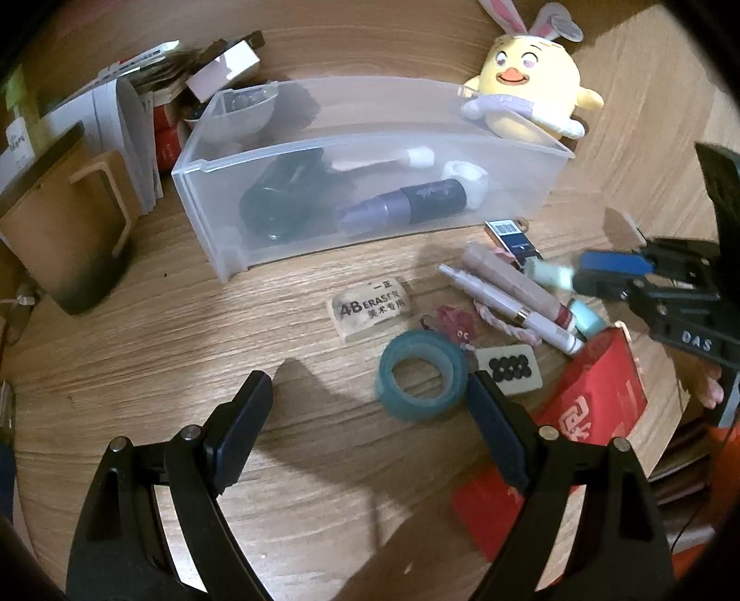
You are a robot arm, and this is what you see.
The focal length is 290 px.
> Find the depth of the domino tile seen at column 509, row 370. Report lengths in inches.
4.7 in
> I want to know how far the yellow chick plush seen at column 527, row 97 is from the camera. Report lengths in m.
0.242 m
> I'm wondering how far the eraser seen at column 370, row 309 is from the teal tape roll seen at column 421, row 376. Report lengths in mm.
41 mm
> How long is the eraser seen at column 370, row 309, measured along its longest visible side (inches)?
1.6 in
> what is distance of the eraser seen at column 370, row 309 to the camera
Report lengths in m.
0.140 m
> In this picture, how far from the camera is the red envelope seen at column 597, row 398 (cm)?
9.6 cm
